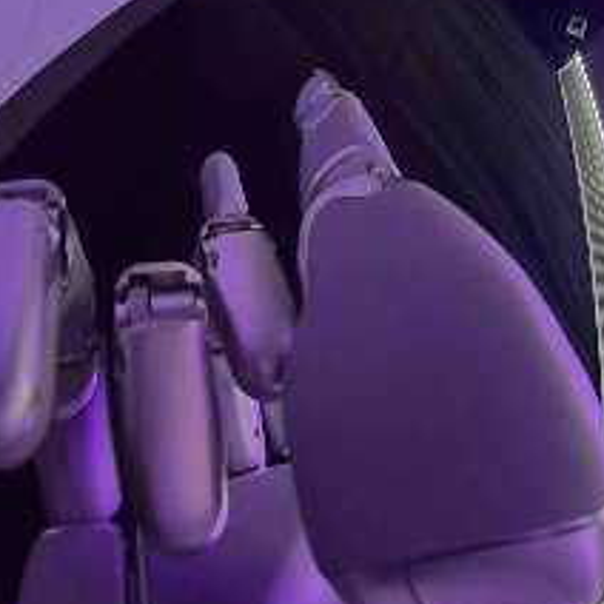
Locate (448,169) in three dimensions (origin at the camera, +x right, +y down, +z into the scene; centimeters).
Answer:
(42.6, -30.3, 103.1)

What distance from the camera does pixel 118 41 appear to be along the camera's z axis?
0.306 m

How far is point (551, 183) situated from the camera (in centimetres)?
147.0

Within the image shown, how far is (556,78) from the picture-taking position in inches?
89.18

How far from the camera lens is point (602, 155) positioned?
163.4cm

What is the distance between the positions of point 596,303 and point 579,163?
32.82 inches

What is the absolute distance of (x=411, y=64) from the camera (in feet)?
3.633

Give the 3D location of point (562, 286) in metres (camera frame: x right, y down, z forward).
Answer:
(0.981, -0.022, 1.246)

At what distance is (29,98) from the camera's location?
9.22 inches

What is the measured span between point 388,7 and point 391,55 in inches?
9.61

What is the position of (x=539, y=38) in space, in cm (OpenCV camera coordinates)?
(175.3, -151.9, 219.4)

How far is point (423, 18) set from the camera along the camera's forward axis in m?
1.279

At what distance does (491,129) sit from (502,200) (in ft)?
0.932

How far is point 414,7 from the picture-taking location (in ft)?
4.175

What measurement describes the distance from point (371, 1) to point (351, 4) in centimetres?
12.9

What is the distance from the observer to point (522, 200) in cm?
124.7
